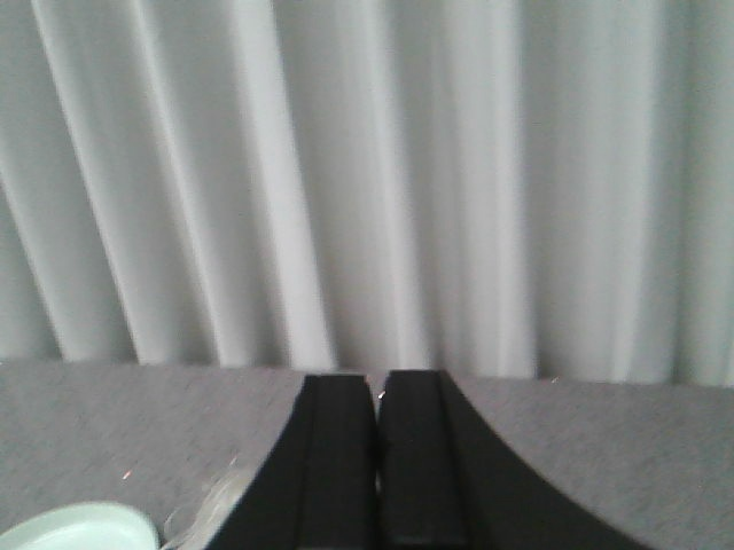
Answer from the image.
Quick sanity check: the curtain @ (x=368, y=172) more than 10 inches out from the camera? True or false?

True

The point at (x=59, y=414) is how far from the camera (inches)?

Somewhere near 29.6 inches.

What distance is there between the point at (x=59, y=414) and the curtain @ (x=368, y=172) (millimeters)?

roughly 516 millimeters

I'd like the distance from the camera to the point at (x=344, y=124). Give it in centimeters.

Somewhere near 67.4 centimeters.

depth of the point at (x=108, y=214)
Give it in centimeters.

I'd say 76.2 centimeters.

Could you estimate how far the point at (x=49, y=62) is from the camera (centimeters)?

About 71.8 centimeters from the camera.

